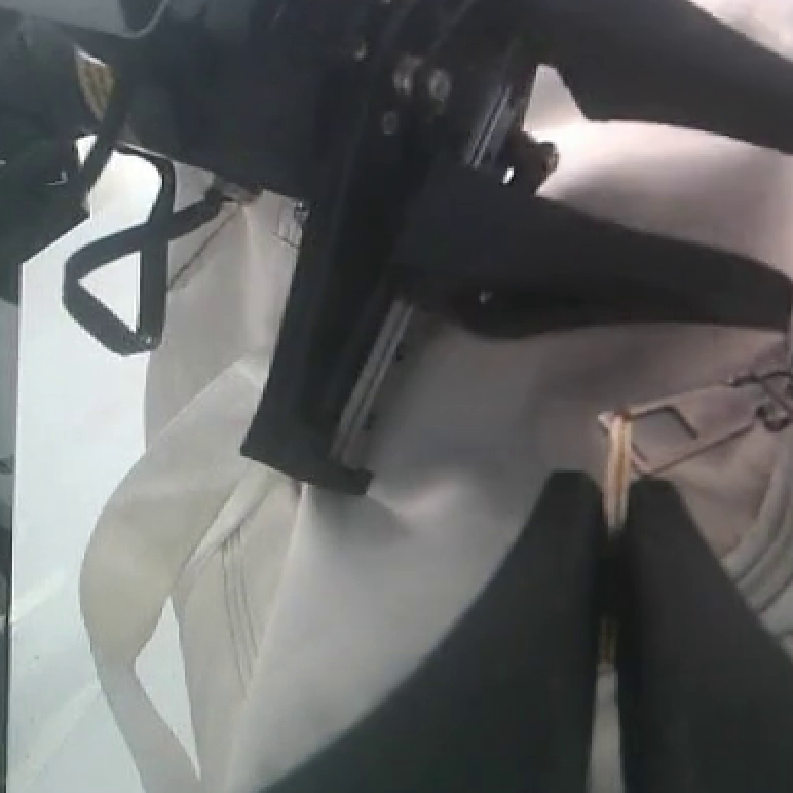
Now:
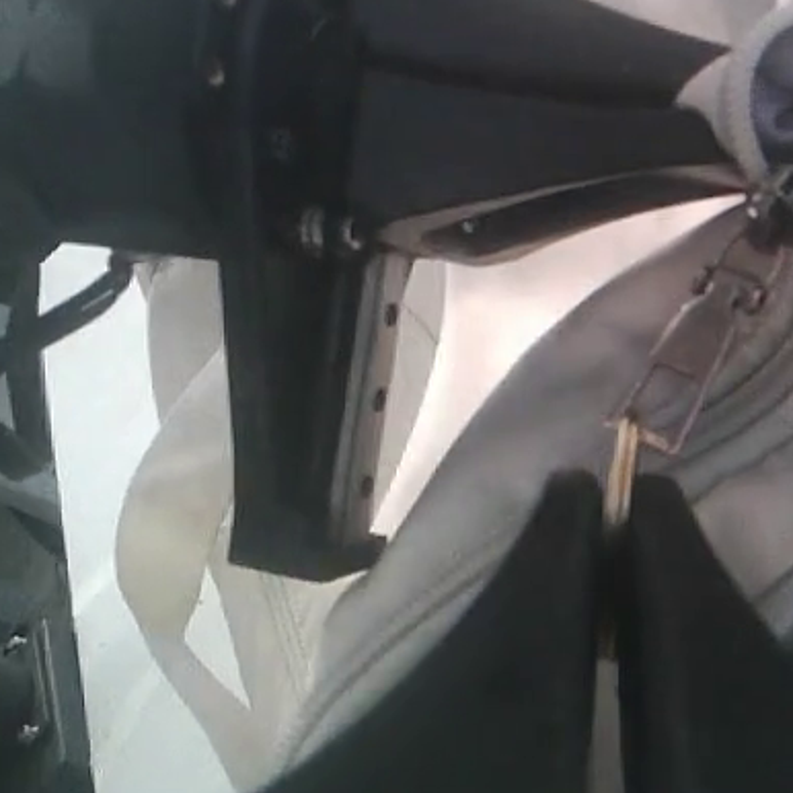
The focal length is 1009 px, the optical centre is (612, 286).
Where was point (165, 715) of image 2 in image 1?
[92, 743]
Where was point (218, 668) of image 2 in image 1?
[164, 708]
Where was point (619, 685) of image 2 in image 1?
on the gripper
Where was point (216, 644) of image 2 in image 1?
[166, 685]
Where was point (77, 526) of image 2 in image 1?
[26, 536]
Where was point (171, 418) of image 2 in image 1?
[159, 440]
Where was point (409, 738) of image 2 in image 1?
on the gripper
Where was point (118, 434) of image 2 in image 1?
[86, 443]
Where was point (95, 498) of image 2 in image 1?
[52, 505]
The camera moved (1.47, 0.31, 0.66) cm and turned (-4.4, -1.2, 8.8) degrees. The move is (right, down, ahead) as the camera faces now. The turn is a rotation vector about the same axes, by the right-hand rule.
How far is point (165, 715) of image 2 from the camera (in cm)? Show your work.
Same point in image 1: (92, 743)
Lens distortion: small
With the camera's turn undone = (92, 743) rotated by (4.4, 1.2, -8.8) degrees = (202, 717)
Parallax in x = 202 - 165 = 37 px
Pixels from centre = 202 - 612 = -410 px
Depth = (focal length × move right - pixels from centre × move ahead) / parallax = (1009 × 1.47 - (-410) × 0.66) / 37 = (1483.23 - (-270.6)) / 37 = 1753.83 / 37 = 47.4 cm
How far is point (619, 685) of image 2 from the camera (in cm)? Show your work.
Same point in image 1: it moves with the camera, so can't triangulate
Depth ≈ 10.1 cm
